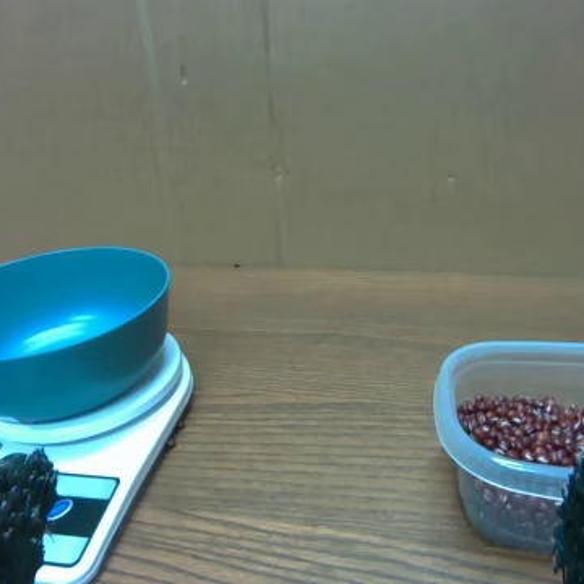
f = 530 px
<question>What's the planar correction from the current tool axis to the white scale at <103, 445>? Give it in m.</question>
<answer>Left by 0.139 metres, down by 0.163 metres.</answer>
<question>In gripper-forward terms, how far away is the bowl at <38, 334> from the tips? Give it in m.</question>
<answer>About 0.299 metres.</answer>
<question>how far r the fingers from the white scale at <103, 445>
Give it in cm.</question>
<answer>About 29.1 centimetres.</answer>
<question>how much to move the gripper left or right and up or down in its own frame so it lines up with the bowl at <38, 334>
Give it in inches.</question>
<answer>Left by 8.9 inches, down by 5.5 inches.</answer>
